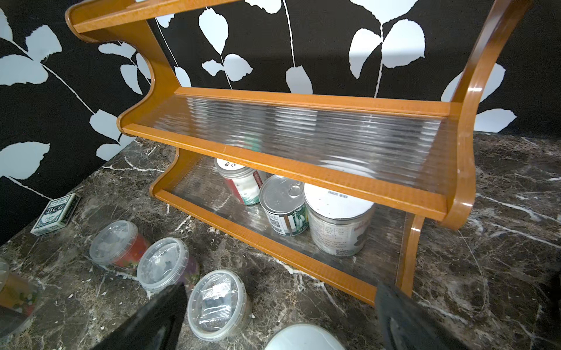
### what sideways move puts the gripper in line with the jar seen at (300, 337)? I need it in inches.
0.7 inches right

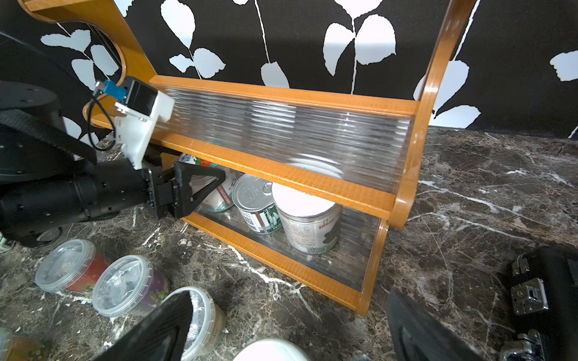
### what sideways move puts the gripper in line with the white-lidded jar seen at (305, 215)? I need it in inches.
0.7 inches right

